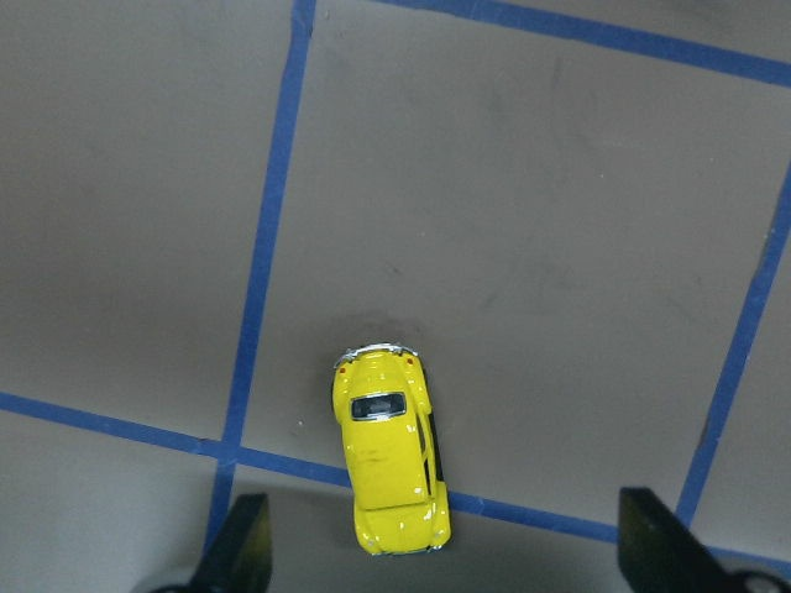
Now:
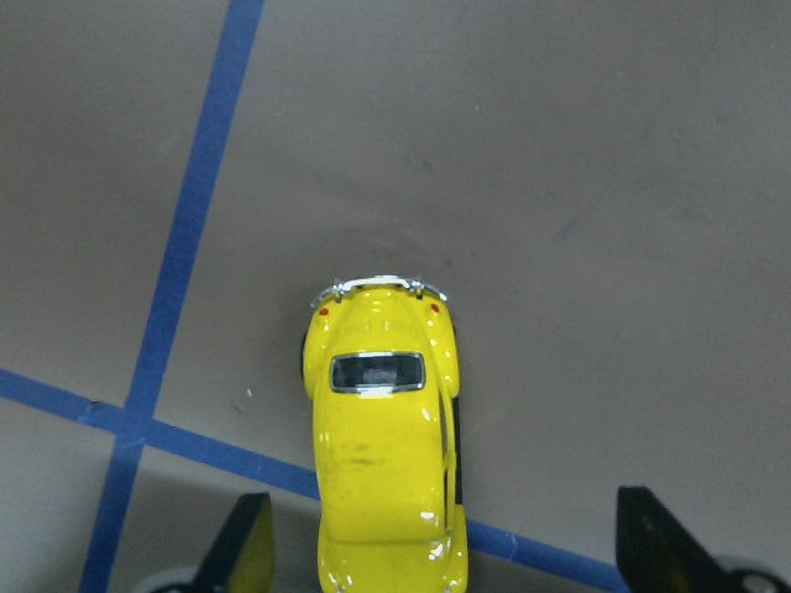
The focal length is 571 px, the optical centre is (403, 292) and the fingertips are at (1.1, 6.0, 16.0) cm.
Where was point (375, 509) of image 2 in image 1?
[385, 488]
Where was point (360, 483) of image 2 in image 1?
[374, 473]
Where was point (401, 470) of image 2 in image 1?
[397, 463]
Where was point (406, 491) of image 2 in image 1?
[401, 476]
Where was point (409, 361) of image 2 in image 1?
[396, 397]
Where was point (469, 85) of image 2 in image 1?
[416, 221]
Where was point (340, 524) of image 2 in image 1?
[366, 499]
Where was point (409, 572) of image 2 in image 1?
[411, 526]
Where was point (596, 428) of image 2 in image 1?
[525, 424]
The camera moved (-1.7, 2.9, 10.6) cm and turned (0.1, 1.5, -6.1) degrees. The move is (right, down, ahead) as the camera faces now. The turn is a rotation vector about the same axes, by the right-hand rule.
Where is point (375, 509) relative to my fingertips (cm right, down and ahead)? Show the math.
In image 1: (385, 488)
Lens distortion: small
With the camera's turn undone = (385, 488) rotated by (-0.1, -1.5, 6.1) degrees = (349, 486)
Disparity in x = 349 - 375 = -26 px
Pixels from centre = 349 - 403 = -54 px
Depth = (focal length × move right - pixels from centre × move ahead) / disparity = (571 × (-1.7) - (-54) × 10.6) / (-26) = (-970.7 - (-572.4)) / (-26) = -398.3 / (-26) = 15.3 cm
Right of the camera = (x - centre x) × depth / focal length = (375 - 403) × 15.3 / 571 = -0.8 cm
Down from the camera = (y - centre y) × depth / focal length = (509 - 292) × 15.3 / 571 = 5.8 cm
Offset = (right, down, depth) - fingertips = (-0.8, 5.8, 15.3) - (1.1, 6.0, 16.0) = (-1.9, -0.2, -0.7) cm
Between the fingers? yes
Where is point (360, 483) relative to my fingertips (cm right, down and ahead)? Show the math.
In image 1: (374, 473)
Lens distortion: small
With the camera's turn undone = (374, 473) rotated by (-0.1, -1.5, 6.1) degrees = (340, 470)
Disparity in x = 340 - 360 = -20 px
Pixels from centre = 340 - 403 = -63 px
Depth = (focal length × move right - pixels from centre × move ahead) / disparity = (571 × (-1.7) - (-63) × 10.6) / (-20) = (-970.7 - (-667.8)) / (-20) = -302.9 / (-20) = 15.1 cm
Right of the camera = (x - centre x) × depth / focal length = (360 - 403) × 15.1 / 571 = -1.1 cm
Down from the camera = (y - centre y) × depth / focal length = (483 - 292) × 15.1 / 571 = 5.1 cm
Offset = (right, down, depth) - fingertips = (-1.1, 5.1, 15.1) - (1.1, 6.0, 16.0) = (-2.2, -0.9, -0.9) cm
Between the fingers? maybe
